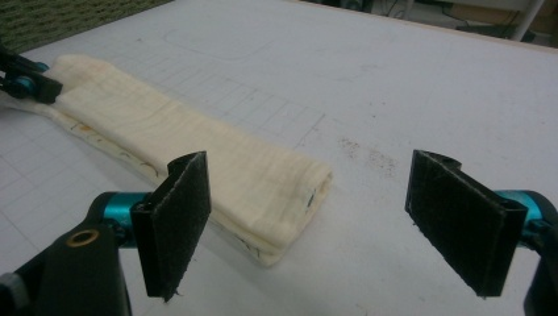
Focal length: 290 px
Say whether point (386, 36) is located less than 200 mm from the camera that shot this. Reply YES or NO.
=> NO
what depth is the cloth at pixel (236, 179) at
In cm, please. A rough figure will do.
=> Approximately 19 cm.
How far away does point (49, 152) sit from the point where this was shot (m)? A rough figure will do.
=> 0.23 m or so.
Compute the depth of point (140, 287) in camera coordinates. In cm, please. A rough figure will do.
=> Depth: 16 cm.
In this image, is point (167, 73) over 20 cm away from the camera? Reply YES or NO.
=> YES
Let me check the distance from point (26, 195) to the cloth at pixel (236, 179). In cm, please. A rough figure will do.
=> The distance is about 15 cm.
